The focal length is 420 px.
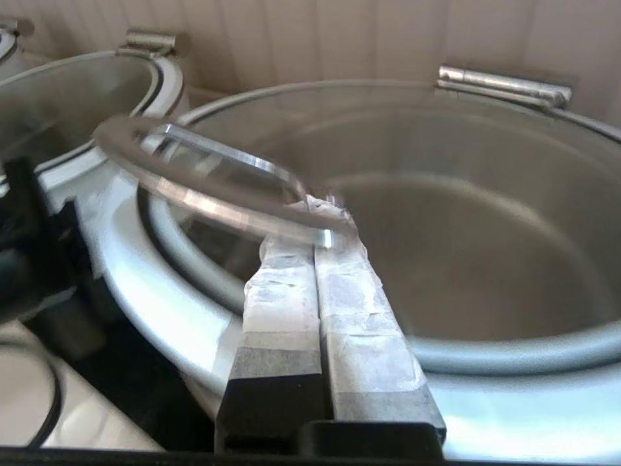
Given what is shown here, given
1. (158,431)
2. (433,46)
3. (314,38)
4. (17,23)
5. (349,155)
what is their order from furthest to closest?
(17,23)
(314,38)
(433,46)
(349,155)
(158,431)

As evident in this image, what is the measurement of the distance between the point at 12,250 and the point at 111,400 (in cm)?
19.7

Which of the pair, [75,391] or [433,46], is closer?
[75,391]

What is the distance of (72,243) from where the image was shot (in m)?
0.20

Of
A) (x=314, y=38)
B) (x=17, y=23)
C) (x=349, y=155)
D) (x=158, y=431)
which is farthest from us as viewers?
(x=17, y=23)

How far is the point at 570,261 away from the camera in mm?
289

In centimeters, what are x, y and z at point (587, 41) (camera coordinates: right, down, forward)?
(23.0, -16.1, 36.5)

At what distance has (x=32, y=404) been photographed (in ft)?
1.07

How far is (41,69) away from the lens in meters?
0.55

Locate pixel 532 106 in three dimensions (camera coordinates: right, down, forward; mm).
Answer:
(177, -102, 348)

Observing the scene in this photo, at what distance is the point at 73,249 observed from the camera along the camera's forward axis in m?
0.20

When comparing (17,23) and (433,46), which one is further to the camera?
(17,23)

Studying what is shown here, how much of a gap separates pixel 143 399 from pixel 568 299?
0.32 meters

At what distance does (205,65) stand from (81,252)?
0.52 meters

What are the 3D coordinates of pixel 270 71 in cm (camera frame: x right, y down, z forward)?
(-5.7, -22.6, 57.7)

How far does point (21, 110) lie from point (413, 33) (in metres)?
0.51

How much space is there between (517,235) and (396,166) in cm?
10.8

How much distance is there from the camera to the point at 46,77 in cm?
54.8

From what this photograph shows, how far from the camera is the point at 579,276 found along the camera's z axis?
27.9 centimetres

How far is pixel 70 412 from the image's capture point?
0.32 metres

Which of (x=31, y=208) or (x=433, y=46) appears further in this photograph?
(x=433, y=46)

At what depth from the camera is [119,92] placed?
539 mm

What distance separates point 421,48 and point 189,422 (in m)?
0.42
